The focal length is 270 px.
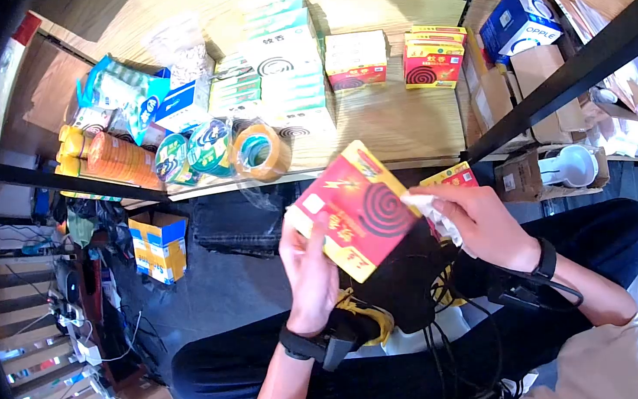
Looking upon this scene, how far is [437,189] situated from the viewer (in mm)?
287

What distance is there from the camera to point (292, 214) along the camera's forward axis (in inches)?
13.02

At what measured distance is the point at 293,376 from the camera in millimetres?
302

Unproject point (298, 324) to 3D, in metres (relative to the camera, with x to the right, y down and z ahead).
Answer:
(-0.030, 0.150, 0.300)

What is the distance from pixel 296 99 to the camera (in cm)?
53.0

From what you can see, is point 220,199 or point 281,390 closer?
point 281,390

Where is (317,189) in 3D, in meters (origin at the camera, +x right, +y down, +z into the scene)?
(-0.002, -0.013, 0.333)

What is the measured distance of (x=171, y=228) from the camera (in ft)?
2.594

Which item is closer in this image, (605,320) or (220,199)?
(605,320)

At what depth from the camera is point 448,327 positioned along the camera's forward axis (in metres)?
0.565

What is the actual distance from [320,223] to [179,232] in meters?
0.700

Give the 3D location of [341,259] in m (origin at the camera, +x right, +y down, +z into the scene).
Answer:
(0.027, 0.075, 0.331)

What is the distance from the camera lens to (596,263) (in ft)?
0.677

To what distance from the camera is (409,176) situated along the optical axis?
64.4cm

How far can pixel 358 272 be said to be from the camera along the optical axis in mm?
332

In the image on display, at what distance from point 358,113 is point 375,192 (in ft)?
1.213

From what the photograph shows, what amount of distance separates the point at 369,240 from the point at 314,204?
8.5 centimetres

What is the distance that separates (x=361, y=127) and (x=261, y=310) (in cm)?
63.2

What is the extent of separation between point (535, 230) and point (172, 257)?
102.1cm

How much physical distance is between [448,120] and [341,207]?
0.435 meters
